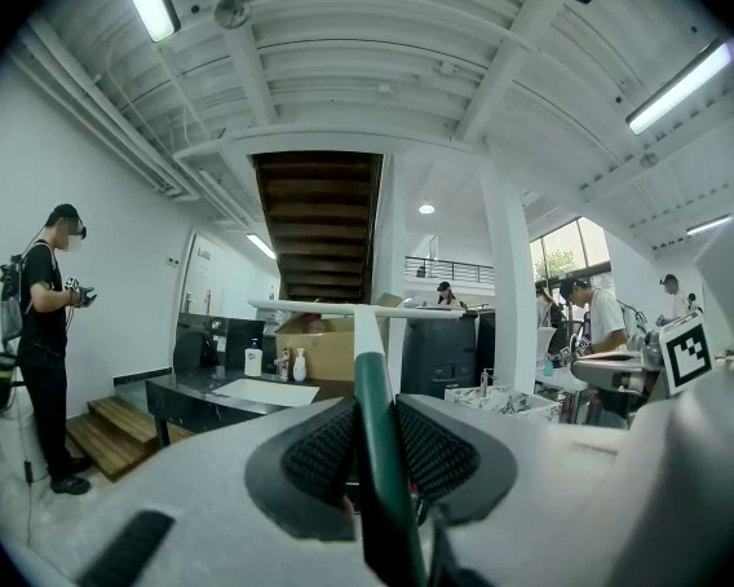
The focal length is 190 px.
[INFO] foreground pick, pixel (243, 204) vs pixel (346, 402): pixel (346, 402)
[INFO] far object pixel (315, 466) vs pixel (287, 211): pixel (287, 211)
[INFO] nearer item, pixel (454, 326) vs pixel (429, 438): pixel (429, 438)
